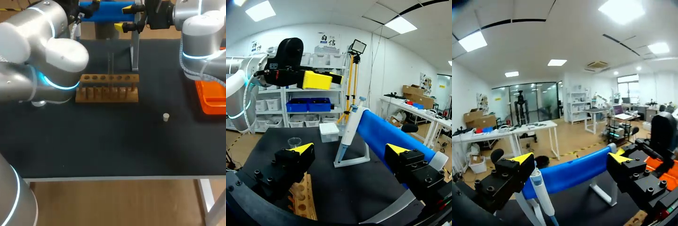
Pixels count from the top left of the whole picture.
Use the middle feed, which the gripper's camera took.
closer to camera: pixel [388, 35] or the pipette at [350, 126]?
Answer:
pipette at [350, 126]
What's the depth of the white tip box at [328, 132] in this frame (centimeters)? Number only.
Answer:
55.0
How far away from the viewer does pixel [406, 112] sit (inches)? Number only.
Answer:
103.5
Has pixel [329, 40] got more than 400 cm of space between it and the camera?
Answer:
no
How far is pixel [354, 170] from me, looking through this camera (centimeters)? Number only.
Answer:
36.0
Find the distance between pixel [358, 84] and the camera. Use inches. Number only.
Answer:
94.3
